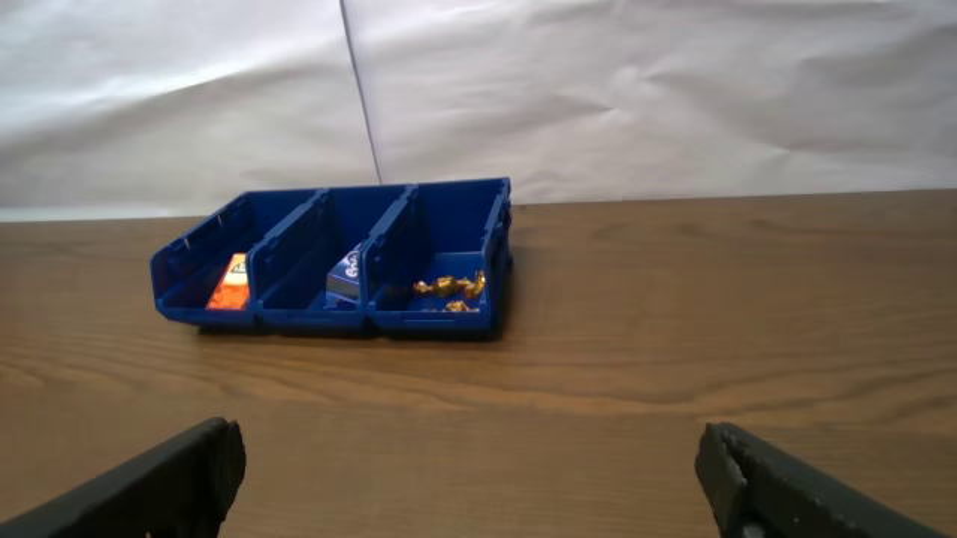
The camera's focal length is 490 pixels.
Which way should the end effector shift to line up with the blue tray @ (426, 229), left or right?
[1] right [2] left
[2] left

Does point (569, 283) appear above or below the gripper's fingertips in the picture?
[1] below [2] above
[2] above

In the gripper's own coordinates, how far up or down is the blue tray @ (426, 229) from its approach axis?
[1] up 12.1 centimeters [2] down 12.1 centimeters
[2] down 12.1 centimeters

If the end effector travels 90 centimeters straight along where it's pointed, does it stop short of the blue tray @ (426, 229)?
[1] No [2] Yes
[1] No

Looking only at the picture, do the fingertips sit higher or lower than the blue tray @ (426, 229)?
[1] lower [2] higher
[1] lower

